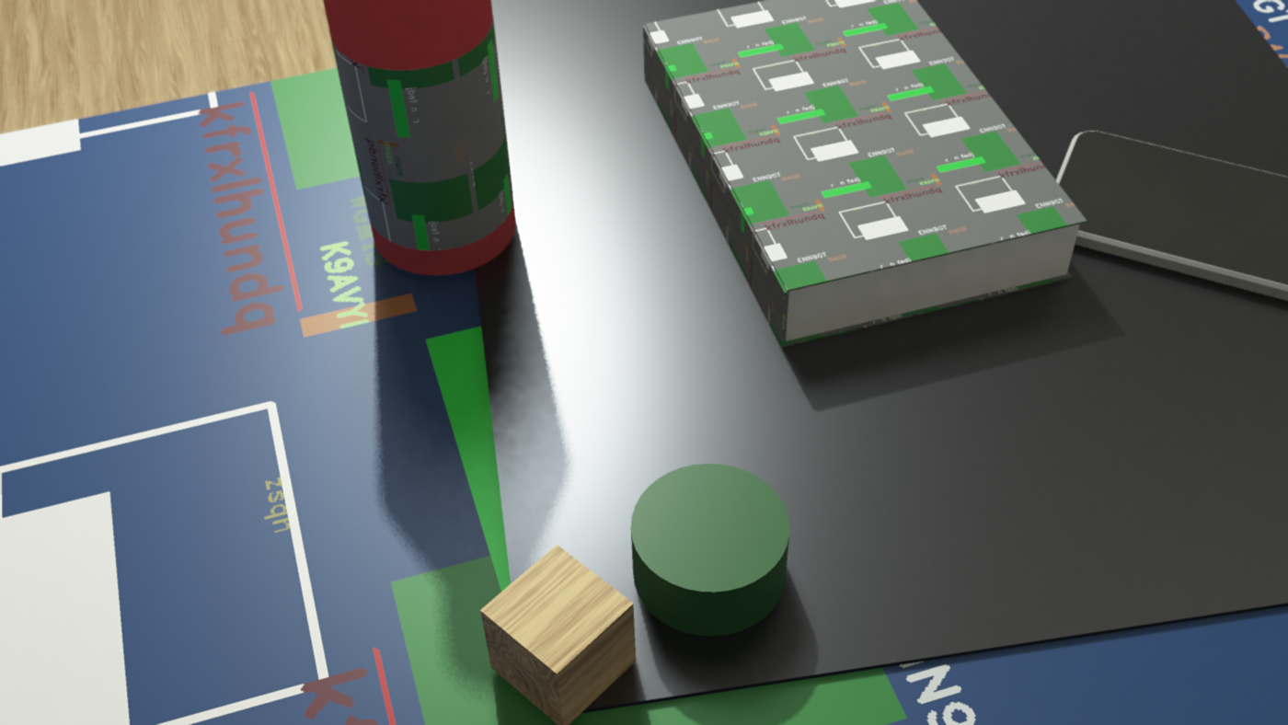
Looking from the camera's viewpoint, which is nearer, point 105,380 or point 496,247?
point 105,380

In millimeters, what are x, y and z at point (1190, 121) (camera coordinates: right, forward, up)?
(266, 711, 117)

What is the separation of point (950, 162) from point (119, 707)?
40.2 centimetres

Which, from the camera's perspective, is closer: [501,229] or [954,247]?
[954,247]

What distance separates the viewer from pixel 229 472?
22.71 inches

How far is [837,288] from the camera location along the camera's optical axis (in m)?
0.601

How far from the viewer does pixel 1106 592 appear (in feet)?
1.729

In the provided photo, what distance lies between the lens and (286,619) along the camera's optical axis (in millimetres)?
530

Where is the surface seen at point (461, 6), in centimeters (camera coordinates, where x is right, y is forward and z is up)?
(-7.0, 56.0, 13.7)

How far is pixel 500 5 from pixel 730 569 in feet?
1.331

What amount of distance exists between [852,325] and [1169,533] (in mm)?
154

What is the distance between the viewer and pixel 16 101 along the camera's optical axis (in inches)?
79.68

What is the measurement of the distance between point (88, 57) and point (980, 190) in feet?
5.832

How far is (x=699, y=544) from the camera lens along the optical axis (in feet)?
1.678

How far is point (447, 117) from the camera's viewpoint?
0.588 m

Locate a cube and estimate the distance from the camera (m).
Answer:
(559,635), 0.478 m

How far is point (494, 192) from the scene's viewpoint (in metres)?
0.632
